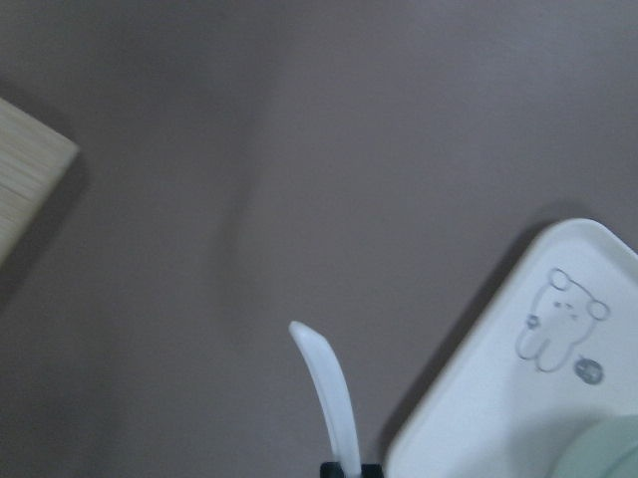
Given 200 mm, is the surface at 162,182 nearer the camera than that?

No.

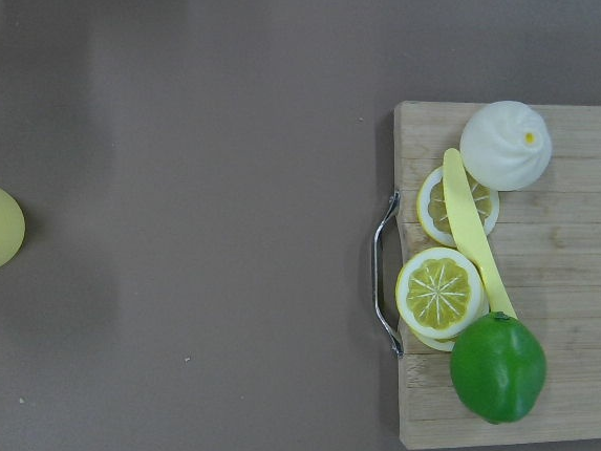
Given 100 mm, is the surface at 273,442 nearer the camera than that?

No.

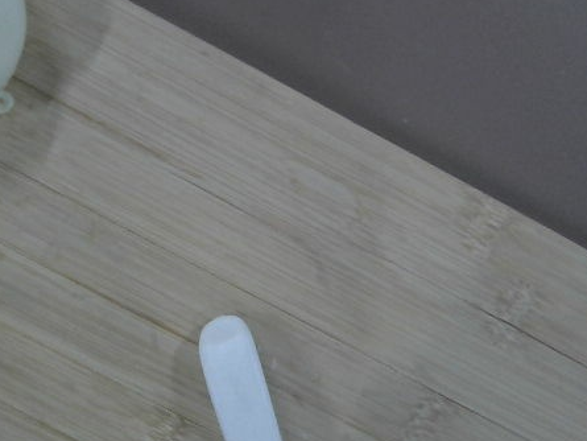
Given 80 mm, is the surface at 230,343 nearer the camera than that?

No.

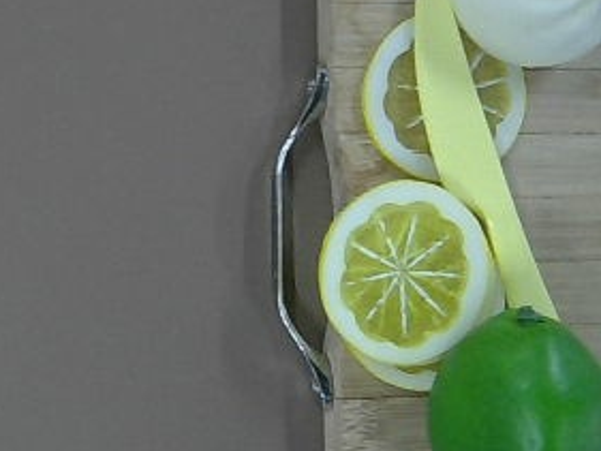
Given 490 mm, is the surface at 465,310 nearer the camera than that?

Yes.

